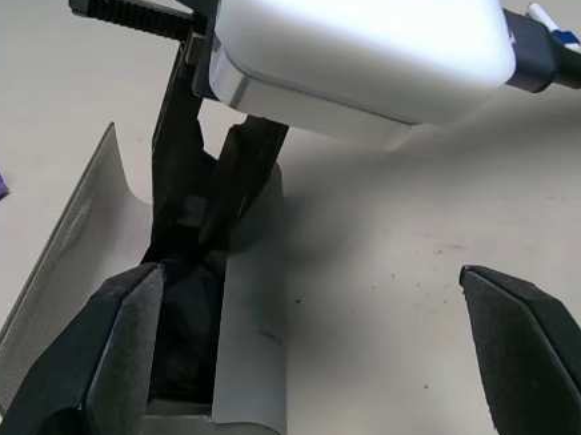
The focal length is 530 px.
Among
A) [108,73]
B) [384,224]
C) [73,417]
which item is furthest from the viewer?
[108,73]

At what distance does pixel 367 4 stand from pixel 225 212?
0.113m

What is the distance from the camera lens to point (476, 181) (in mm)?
269

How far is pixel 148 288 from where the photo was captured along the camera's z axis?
107 mm

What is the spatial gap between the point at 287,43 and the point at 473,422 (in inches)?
5.44

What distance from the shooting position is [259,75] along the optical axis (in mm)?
93

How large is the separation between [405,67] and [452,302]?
0.455 ft

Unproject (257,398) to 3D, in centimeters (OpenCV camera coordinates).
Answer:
(-1.0, 5.6, 16.0)

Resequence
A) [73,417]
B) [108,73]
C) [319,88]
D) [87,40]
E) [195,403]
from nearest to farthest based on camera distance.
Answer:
[73,417] → [319,88] → [195,403] → [108,73] → [87,40]

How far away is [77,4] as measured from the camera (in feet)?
0.525

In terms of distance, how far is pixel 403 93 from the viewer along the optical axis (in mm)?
95

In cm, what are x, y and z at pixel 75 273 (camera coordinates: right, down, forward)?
(-8.9, 2.3, 21.1)

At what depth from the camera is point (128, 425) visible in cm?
8.8

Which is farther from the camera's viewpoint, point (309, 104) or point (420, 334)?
point (420, 334)

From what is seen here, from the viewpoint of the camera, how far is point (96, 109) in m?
0.399

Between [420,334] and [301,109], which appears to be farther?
[420,334]

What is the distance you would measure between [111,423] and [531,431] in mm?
69

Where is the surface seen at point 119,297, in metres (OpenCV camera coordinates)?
(-0.032, 0.015, 0.095)

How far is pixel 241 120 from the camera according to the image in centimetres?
35.5

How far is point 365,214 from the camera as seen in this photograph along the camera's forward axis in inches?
10.17

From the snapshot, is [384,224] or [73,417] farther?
[384,224]

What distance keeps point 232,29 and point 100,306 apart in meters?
0.053

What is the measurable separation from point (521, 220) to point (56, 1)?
0.705m
